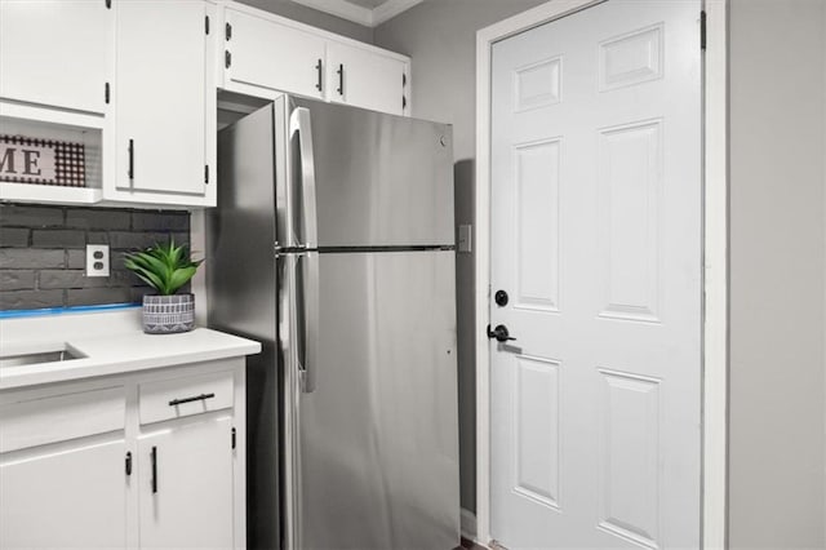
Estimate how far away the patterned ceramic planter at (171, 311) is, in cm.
202.1
